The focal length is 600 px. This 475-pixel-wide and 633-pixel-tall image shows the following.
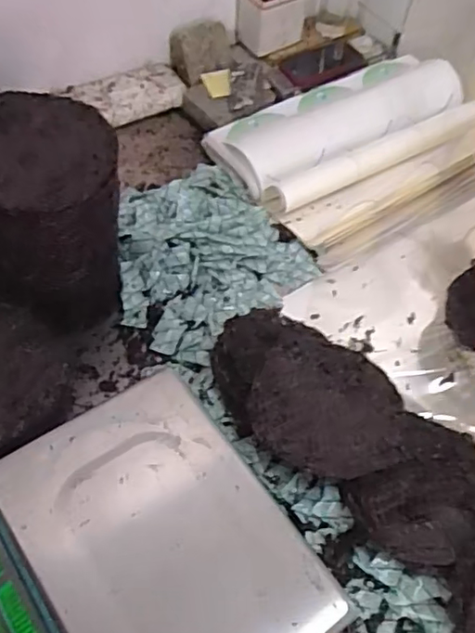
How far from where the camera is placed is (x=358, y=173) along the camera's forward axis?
1043 millimetres

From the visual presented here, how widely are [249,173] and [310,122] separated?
0.538 ft

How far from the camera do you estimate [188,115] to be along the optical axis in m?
1.153

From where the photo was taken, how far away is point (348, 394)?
0.748m

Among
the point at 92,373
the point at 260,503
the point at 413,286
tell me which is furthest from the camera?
the point at 413,286

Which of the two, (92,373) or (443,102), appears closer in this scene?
(92,373)

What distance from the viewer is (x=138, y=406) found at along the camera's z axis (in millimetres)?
643

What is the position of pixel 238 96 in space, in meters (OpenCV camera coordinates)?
(0.002, -0.396, 1.123)

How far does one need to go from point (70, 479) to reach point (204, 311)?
36.5cm

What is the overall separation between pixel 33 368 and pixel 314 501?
0.372 metres

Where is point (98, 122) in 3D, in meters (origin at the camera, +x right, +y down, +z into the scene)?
(-0.173, -0.241, 0.766)

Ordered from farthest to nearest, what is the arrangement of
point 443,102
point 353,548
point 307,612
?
point 443,102
point 353,548
point 307,612

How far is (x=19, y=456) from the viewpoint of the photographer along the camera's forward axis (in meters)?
0.608

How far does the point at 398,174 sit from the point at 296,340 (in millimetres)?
428

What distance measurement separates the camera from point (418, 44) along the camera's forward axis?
1287mm

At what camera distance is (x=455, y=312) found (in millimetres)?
870

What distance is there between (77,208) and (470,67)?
3.428 feet

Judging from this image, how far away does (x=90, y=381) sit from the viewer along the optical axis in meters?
0.840

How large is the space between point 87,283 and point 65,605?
0.416 meters

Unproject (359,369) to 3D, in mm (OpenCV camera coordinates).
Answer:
(158, 70, 776)

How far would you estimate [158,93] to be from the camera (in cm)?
116.1

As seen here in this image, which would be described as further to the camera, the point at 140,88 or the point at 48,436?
the point at 140,88

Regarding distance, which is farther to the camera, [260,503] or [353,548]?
[353,548]
